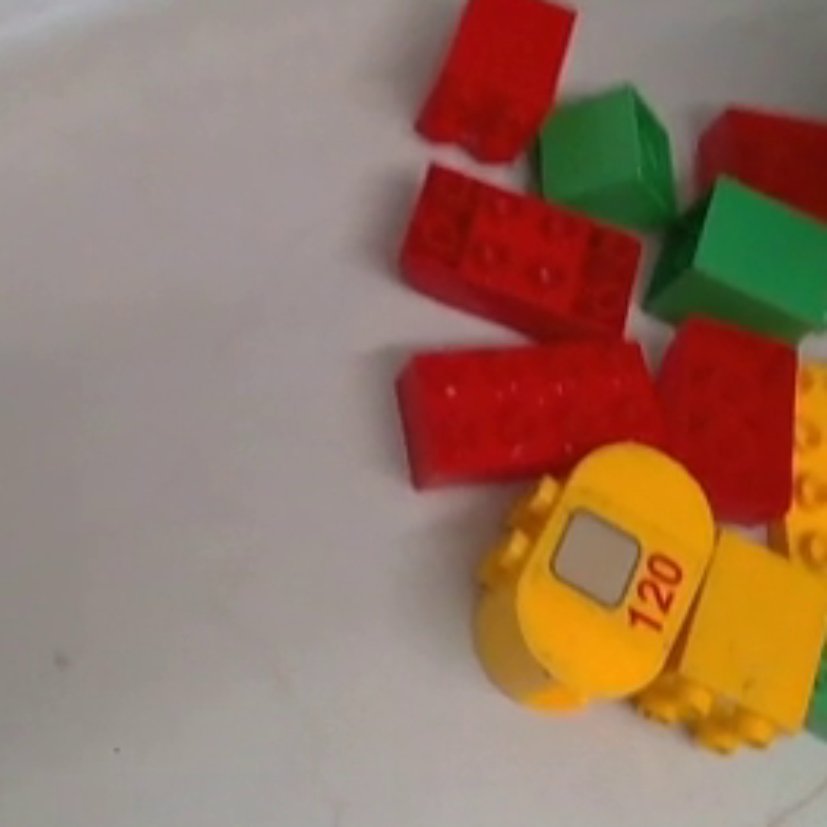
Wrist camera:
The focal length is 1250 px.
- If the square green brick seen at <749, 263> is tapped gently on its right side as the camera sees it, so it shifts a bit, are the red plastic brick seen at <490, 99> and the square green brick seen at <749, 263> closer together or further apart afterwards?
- Closer together
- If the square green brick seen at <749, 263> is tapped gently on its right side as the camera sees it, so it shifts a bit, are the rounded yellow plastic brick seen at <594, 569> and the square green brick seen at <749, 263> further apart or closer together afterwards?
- Closer together
